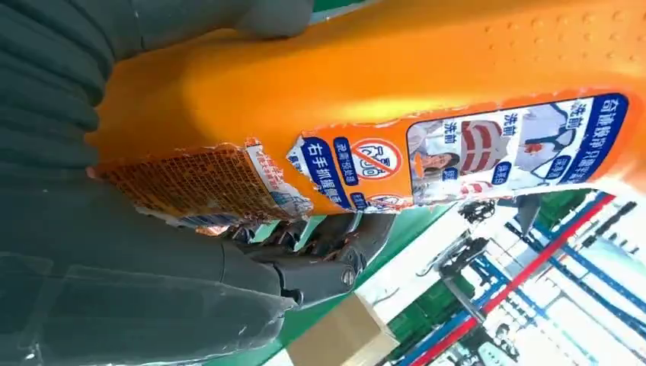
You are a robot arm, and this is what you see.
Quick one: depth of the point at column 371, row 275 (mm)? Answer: I'd say 773 mm.
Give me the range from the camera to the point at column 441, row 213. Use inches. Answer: It's about 30.0 in away.
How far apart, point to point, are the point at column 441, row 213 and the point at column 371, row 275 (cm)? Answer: That's roughly 21.7 cm.
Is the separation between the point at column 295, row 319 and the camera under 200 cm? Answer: Yes
